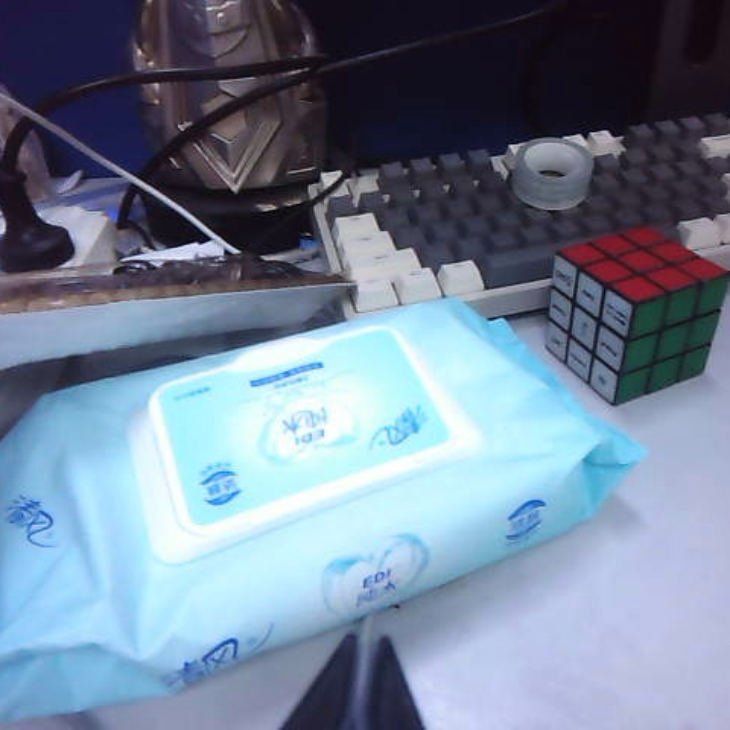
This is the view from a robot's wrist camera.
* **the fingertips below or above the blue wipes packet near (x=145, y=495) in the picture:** Below
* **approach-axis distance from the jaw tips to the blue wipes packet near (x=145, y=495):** 102 mm
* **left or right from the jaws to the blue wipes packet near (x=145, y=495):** Left
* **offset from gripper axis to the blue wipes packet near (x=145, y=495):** 81 mm left, 58 mm down
